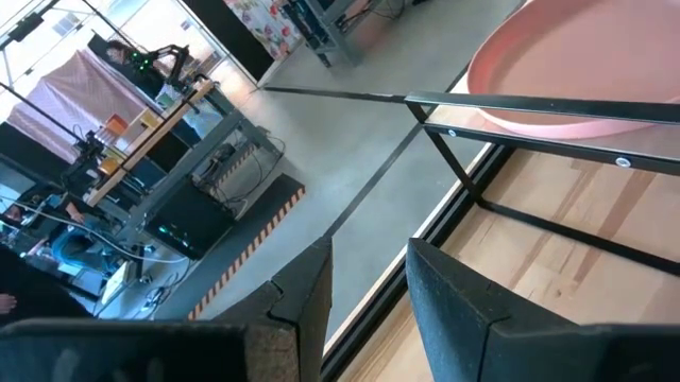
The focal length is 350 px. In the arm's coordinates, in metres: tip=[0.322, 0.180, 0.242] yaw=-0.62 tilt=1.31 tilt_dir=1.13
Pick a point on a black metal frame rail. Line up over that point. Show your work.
Black metal frame rail: pixel (655, 113)
Spot straight below the gripper: below the image
Offset right in the image ≈ 0.122 m
Offset up in the image ≈ 0.076 m
Image right, in the arm's axes = (cos(yaw), sin(yaw)) = (cos(-0.62), sin(-0.62)) = (0.814, -0.581)
Image up, in the arm's axes = (-sin(yaw), cos(yaw)) = (0.581, 0.814)
Move = offset right × image right + offset up × image up = 0.122 × (0.814, -0.581) + 0.076 × (0.581, 0.814) = (0.143, -0.009) m
New position = tip + move = (0.322, 0.180) + (0.143, -0.009) = (0.465, 0.171) m
Distance to move = √(0.143² + (-0.009)²) = 0.143 m
Lined up before the move (within 0.02 m)? 0.143 ≥ 0.02, so no
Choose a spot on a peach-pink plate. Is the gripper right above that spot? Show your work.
Peach-pink plate: pixel (579, 49)
Spot straight below the gripper: below the image
Offset right in the image ≈ 0.147 m
Offset up in the image ≈ 0.202 m
Image right, in the arm's axes = (cos(yaw), sin(yaw)) = (cos(-0.62), sin(-0.62)) = (0.814, -0.581)
Image up, in the arm's axes = (-sin(yaw), cos(yaw)) = (0.581, 0.814)
Move = offset right × image right + offset up × image up = 0.147 × (0.814, -0.581) + 0.202 × (0.581, 0.814) = (0.237, 0.079) m
New position = tip + move = (0.322, 0.180) + (0.237, 0.079) = (0.559, 0.259) m
Distance to move = √(0.237² + 0.079²) = 0.250 m
Lined up (within 0.02 m)? 0.250 ≥ 0.02, so no
